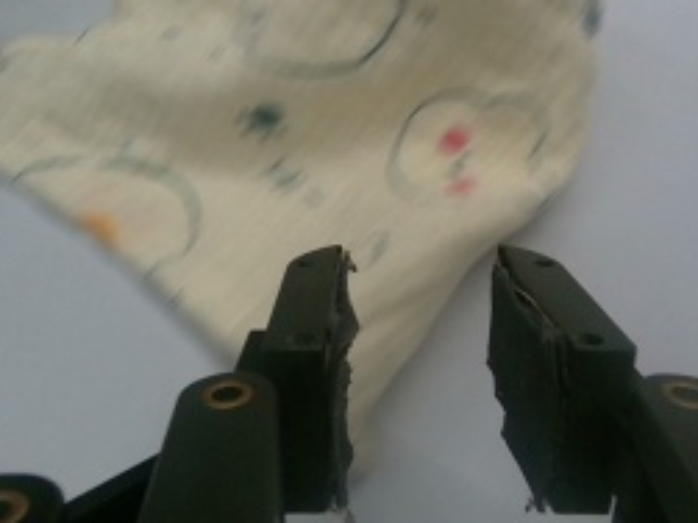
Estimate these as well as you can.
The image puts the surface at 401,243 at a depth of 181 millimetres.
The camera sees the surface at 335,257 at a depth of 107 millimetres.
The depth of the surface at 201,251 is 194 millimetres.
